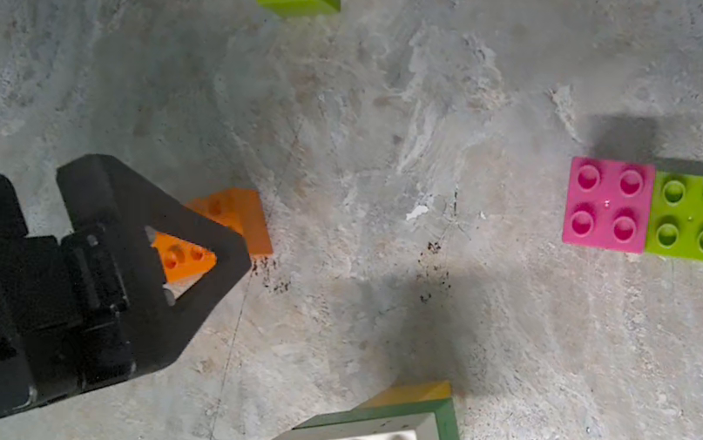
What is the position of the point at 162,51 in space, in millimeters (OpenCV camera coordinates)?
(-89, -77, 343)

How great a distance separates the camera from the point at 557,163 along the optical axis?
24.8cm

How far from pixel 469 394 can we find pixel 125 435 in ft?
0.64

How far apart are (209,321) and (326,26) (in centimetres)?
15.0

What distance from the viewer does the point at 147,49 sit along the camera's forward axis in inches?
13.66

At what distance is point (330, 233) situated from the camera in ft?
0.97

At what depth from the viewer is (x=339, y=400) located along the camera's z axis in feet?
0.96

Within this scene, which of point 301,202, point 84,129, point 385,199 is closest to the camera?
point 385,199

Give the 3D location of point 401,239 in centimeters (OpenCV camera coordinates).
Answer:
(2.5, 0.9, 28.0)

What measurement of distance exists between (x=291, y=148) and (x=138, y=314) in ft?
0.40

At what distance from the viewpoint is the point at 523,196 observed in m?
0.25

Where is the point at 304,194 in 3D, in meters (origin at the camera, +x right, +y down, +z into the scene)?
(-0.019, -0.010, 0.304)

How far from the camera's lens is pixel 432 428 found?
20.7 centimetres

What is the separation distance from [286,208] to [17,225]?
12.2cm

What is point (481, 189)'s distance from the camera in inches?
10.36

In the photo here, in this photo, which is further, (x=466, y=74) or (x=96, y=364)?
(x=466, y=74)

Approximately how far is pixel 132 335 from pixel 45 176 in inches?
8.11

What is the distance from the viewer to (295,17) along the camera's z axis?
1.008 ft

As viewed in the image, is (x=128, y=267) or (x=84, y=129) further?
(x=84, y=129)

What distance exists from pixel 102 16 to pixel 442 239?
214 millimetres

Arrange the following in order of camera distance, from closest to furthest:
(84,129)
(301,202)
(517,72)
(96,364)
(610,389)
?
(96,364) < (610,389) < (517,72) < (301,202) < (84,129)

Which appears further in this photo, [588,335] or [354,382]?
[354,382]

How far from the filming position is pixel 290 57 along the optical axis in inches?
12.17
